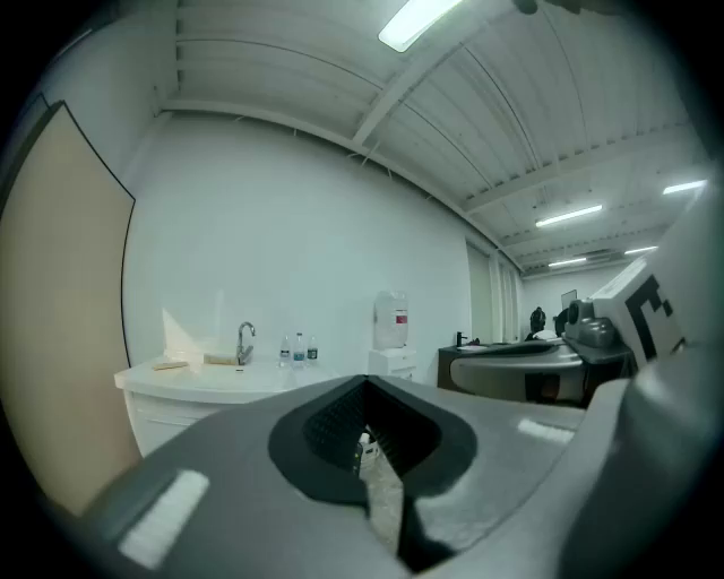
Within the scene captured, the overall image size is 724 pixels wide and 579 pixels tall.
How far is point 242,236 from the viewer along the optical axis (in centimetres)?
95.0

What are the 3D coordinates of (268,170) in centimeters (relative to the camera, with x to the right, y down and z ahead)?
(-72.9, -92.3, 105.3)

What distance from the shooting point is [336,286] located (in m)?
1.249

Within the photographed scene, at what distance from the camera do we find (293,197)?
3.750ft

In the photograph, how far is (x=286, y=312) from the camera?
1052 millimetres

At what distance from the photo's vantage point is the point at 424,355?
1648mm

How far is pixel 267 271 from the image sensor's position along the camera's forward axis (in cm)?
101.6

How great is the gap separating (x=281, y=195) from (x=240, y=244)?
47.7 centimetres

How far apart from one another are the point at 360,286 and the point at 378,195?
0.965 metres

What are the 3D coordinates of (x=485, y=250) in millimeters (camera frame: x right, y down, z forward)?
(2464, -799, 2971)

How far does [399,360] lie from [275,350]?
2.733 ft

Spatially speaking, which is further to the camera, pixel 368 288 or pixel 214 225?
pixel 368 288

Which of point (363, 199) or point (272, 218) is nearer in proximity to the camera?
point (272, 218)

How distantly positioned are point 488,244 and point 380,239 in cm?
279.6

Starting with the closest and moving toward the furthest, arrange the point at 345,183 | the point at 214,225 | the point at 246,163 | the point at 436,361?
the point at 214,225 < the point at 246,163 < the point at 345,183 < the point at 436,361

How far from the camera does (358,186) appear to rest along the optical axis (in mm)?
1455

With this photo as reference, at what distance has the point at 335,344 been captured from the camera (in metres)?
1.193

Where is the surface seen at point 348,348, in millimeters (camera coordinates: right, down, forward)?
(-110, 445, 1243)

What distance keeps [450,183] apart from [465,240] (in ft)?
3.079

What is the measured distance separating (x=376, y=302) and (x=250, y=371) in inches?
38.66

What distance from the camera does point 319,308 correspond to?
116.7 cm

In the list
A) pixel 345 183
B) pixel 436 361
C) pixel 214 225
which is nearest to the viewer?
pixel 214 225

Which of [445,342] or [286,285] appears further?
[445,342]
